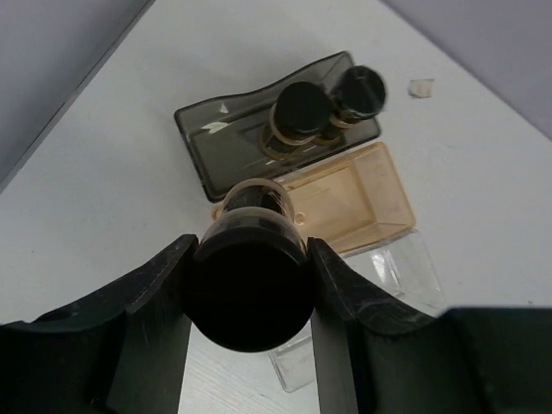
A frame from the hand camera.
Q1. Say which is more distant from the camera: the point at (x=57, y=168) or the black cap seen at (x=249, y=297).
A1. the point at (x=57, y=168)

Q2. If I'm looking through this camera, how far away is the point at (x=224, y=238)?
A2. 11.8cm

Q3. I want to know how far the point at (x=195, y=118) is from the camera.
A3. 31.3cm

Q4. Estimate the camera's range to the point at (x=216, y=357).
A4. 37.1cm

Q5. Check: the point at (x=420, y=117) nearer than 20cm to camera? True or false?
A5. false

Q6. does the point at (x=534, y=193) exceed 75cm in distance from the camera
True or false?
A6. false

